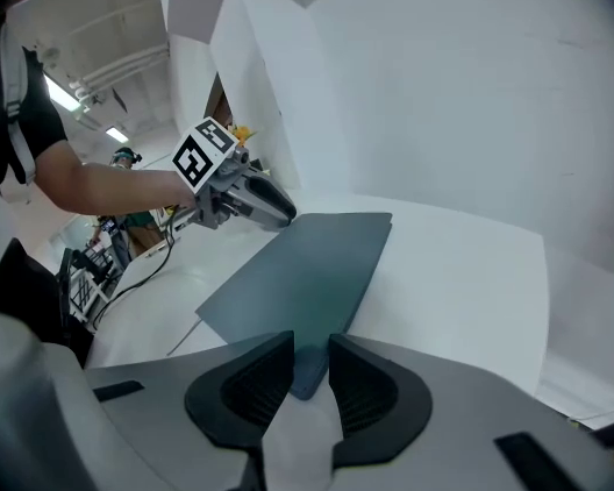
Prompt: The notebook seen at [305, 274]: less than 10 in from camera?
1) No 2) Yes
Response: 2

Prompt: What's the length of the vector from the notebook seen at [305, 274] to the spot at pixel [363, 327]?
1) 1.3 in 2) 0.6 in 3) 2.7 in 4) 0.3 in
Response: 3

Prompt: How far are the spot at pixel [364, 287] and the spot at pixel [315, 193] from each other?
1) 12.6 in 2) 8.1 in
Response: 1

